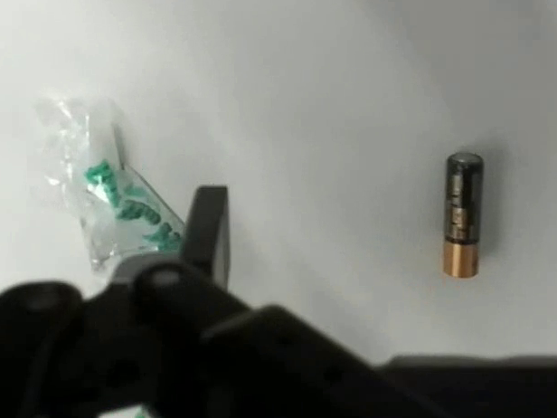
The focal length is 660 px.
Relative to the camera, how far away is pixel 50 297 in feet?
0.349

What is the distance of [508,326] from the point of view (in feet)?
0.945

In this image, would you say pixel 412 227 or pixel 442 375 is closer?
pixel 442 375

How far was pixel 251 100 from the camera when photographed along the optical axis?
0.812ft

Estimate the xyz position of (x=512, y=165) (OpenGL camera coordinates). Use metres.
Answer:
(0.094, 0.018, -0.264)

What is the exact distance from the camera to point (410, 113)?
10.00 inches

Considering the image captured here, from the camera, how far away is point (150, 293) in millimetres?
110

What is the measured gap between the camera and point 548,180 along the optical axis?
0.267 meters

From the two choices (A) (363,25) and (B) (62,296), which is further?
(A) (363,25)

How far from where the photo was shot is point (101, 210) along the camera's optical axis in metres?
0.256

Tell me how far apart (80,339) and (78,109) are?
6.13 inches

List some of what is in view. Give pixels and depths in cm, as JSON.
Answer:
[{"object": "battery", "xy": [463, 216], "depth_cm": 25.9}]

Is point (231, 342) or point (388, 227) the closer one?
point (231, 342)

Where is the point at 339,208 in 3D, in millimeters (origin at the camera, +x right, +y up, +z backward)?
(24, 0, -264)

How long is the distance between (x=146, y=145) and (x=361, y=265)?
99 mm

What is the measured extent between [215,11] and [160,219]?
0.081m

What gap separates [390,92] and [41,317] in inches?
7.03

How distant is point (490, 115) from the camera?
0.257m
